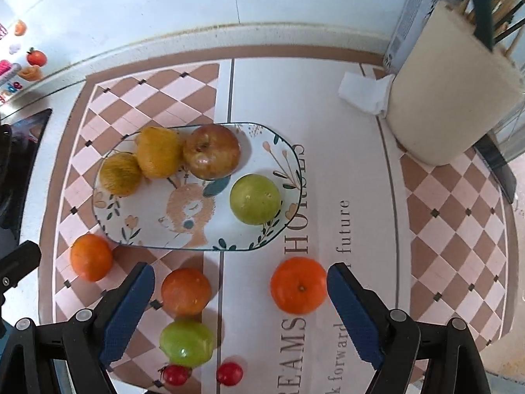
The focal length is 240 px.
Should I tell a person facing the camera to turn to their right from the brown apple to find the orange @ 298,282?
A: yes
B: no

B

A person facing toward the camera: which side of the orange @ 298,282 is the brown apple on for them, left or right?
A: left
B: right

B

Standing equally far from each, which of the red cherry tomato @ 229,375 or the brown apple would call for the longer focal length to fill the shot?
A: the brown apple
B: the red cherry tomato

B

